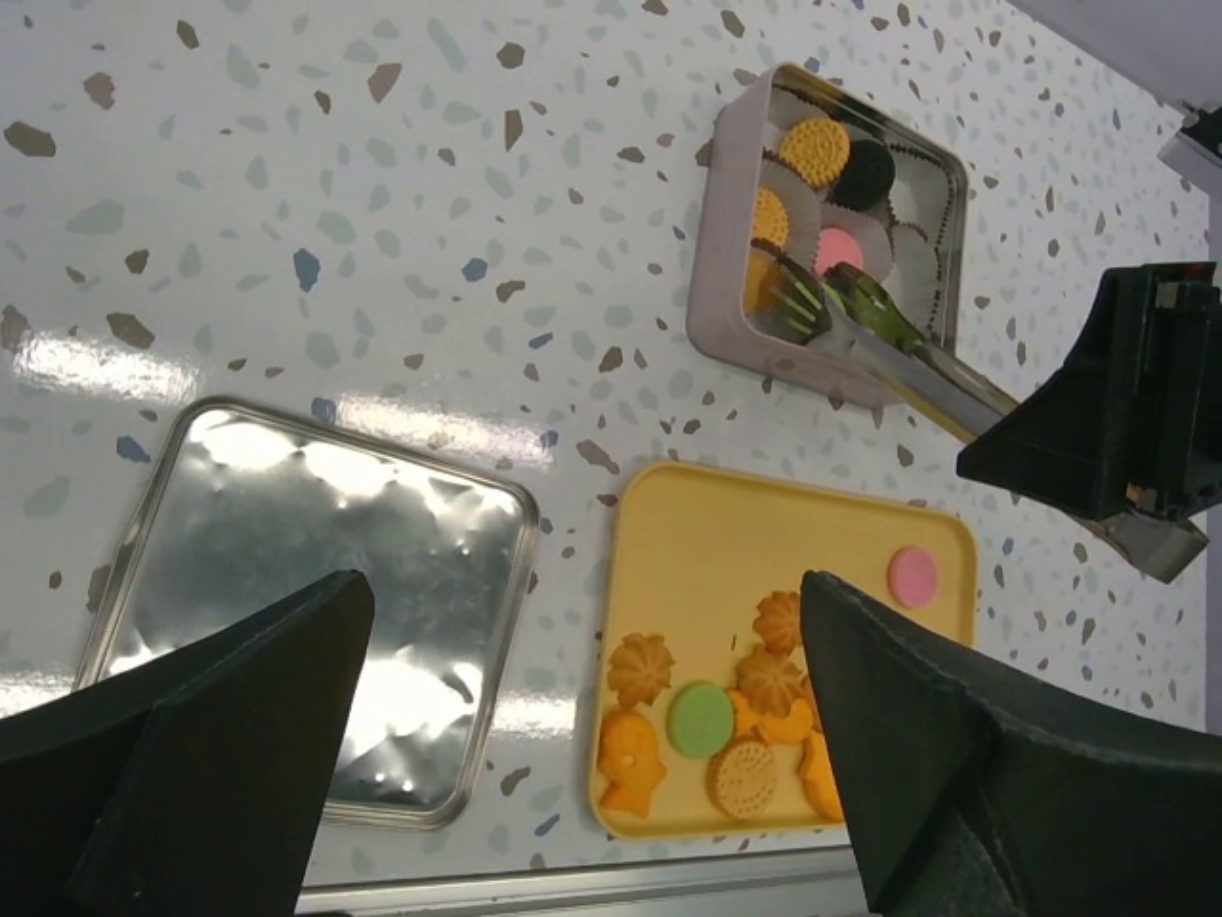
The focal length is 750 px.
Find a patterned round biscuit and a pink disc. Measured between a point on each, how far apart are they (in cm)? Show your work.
Patterned round biscuit: pixel (816, 144), depth ≈ 49.5 cm
Pink disc: pixel (913, 572), depth ≈ 54.1 cm
Gap in the image plane ≈ 30.4 cm
Depth gap = 54.1 − 49.5 = 4.6 cm
Distance = √(gap in the image plane² + depth gap²) = √(30.4² + 4.6²) = 30.7 cm
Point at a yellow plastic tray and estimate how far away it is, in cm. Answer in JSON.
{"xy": [711, 539], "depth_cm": 47.2}
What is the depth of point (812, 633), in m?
0.139
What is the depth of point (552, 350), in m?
0.435
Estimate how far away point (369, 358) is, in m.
0.389
